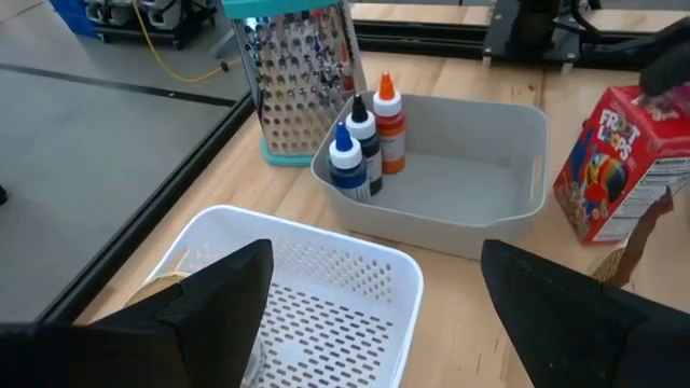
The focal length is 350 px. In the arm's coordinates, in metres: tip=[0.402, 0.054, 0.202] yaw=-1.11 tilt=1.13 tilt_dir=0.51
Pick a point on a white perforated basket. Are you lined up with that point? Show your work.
White perforated basket: pixel (322, 291)
Spot straight below the gripper: below the image
Error right in the image ≈ -0.055 m
Error up in the image ≈ 0.101 m
Image right, in the arm's axes = (cos(yaw), sin(yaw)) = (cos(-1.11), sin(-1.11)) = (0.445, -0.896)
Image up, in the arm's axes = (-sin(yaw), cos(yaw)) = (0.896, 0.445)
Move = error right × image right + error up × image up = -0.055 × (0.445, -0.896) + 0.101 × (0.896, 0.445) = (0.066, 0.094) m
New position = tip + move = (0.402, 0.054) + (0.066, 0.094) = (0.468, 0.148) m
Distance to move = √(0.066² + 0.094²) = 0.115 m
Lined up (within 0.02 m)? 0.115 ≥ 0.02, so no
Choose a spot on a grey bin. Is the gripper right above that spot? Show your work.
Grey bin: pixel (473, 184)
Spot straight below the gripper: below the image
Error right in the image ≈ 0.108 m
Error up in the image ≈ 0.215 m
Image right, in the arm's axes = (cos(yaw), sin(yaw)) = (cos(-1.11), sin(-1.11)) = (0.445, -0.896)
Image up, in the arm's axes = (-sin(yaw), cos(yaw)) = (0.896, 0.445)
Move = error right × image right + error up × image up = 0.108 × (0.445, -0.896) + 0.215 × (0.896, 0.445) = (0.241, -0.001) m
New position = tip + move = (0.402, 0.054) + (0.241, -0.001) = (0.643, 0.053) m
Distance to move = √(0.241² + (-0.001)²) = 0.241 m
Lined up (within 0.02 m)? 0.241 ≥ 0.02, so no
